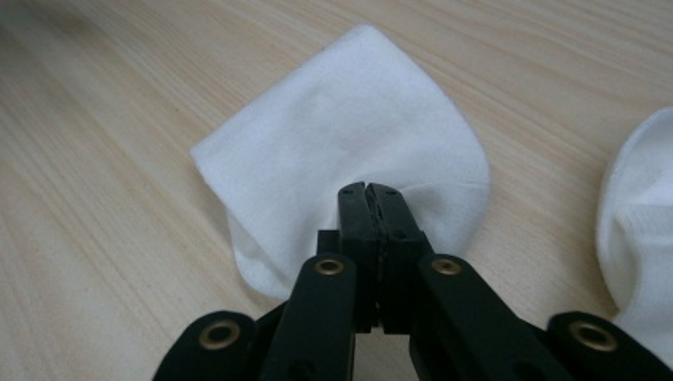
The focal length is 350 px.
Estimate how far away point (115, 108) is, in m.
0.15
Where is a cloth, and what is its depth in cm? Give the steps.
Pixel: (356, 121)
Edge pixels: (237, 263), (454, 108)
Size in the image = √((454 - 237)² + (263 - 108)²) = 267 px
Actual size ≈ 8.1 cm
Depth = focal length × actual size / size in the image = 350 × 8.1 / 267 = 10.6 cm
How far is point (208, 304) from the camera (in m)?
0.11
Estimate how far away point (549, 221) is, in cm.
11.7
